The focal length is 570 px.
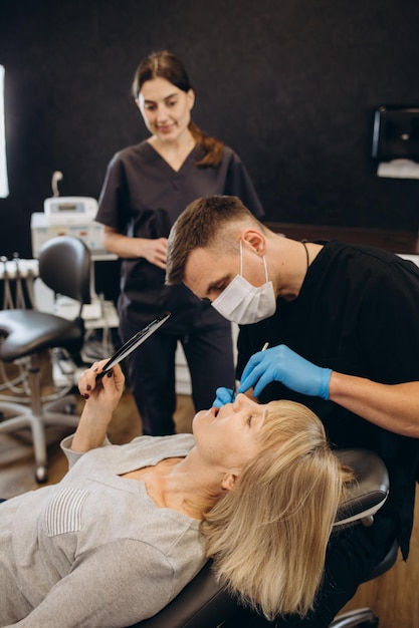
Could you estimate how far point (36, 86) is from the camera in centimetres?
346

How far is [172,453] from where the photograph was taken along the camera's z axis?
1.32 m

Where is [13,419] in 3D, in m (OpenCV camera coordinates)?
(-0.89, 0.48, 2.60)

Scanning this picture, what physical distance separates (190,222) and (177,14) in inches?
92.5

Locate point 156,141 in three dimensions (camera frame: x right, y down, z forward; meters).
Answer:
(-0.19, -0.61, 2.04)

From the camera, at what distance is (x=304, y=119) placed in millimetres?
3137

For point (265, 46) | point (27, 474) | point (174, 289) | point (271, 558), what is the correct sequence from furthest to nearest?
point (265, 46)
point (27, 474)
point (174, 289)
point (271, 558)

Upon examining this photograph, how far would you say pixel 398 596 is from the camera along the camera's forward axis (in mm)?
1849

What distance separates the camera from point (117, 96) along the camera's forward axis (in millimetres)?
3385

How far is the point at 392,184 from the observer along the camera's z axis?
3.10m

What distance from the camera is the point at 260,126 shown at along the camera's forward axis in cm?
321

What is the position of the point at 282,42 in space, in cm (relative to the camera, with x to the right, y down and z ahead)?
(39, -145, 306)

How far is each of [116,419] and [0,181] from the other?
1.74 metres

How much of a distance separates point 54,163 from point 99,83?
56 centimetres

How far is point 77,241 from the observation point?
2553 mm

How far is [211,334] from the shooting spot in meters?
2.04

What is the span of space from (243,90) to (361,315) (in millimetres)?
2311

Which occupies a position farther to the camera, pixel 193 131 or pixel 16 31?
pixel 16 31

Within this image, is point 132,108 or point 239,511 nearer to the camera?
point 239,511

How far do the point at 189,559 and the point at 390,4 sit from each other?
286 centimetres

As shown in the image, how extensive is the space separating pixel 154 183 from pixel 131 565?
135cm

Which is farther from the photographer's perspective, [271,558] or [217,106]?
[217,106]

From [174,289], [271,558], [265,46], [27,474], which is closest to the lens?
[271,558]
